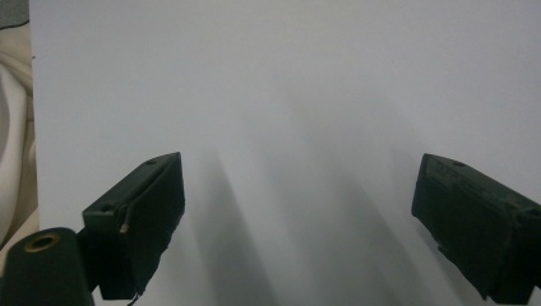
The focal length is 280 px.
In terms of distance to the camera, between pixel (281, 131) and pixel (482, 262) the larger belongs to pixel (281, 131).
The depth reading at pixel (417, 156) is five inches.
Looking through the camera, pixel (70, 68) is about seven inches away.
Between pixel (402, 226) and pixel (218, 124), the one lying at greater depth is pixel (218, 124).
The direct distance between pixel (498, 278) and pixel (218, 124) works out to five inches.
